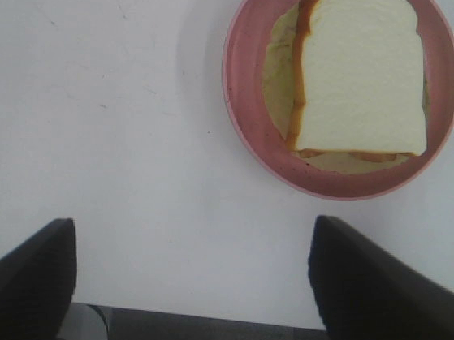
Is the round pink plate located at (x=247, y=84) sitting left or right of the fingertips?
right
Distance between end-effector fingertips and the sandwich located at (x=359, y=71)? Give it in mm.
262 millimetres
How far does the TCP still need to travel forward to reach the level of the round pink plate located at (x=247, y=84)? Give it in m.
0.25 metres
